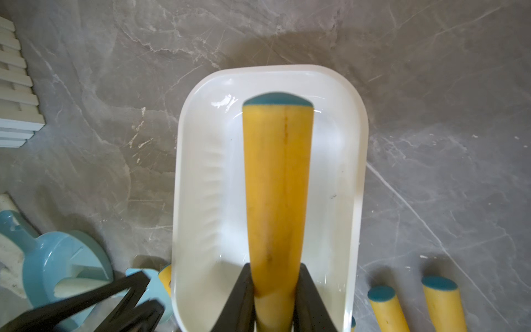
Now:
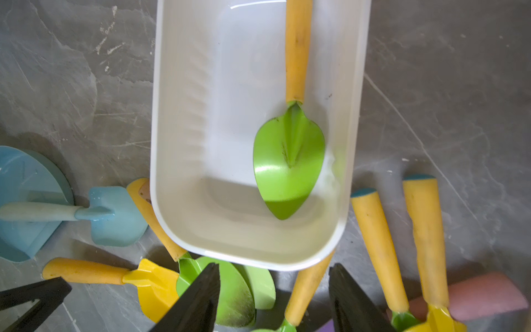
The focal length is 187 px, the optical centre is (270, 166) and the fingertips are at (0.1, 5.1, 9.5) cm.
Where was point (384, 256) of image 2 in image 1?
out of view
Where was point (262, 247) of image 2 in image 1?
out of view
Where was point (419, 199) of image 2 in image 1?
[442, 311]
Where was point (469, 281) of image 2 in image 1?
out of view
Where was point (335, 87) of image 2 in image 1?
[339, 190]
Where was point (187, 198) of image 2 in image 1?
[202, 287]
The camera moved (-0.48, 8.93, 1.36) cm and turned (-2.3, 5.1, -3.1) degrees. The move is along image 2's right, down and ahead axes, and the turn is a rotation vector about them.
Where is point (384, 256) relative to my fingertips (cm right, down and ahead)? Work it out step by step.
Match in image 1: out of view, so can't triangulate
Estimated depth ≈ 17.1 cm
Right of the camera ≈ 10.4 cm
Down from the camera ≈ 7.7 cm
From the fingertips = (right, down, depth) − fingertips = (10.4, 7.7, 17.1) − (0.1, 5.1, 9.5) = (10.3, 2.6, 7.6) cm
Between the fingers? no
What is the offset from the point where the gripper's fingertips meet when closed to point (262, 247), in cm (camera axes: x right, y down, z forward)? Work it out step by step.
Match in image 1: out of view, so can't triangulate
Estimated depth ≈ 16.7 cm
Right of the camera ≈ -0.7 cm
Down from the camera ≈ 6.7 cm
From the fingertips = (right, down, depth) − fingertips = (-0.7, 6.7, 16.7) − (0.1, 5.1, 9.5) = (-0.8, 1.6, 7.2) cm
Between the fingers? no
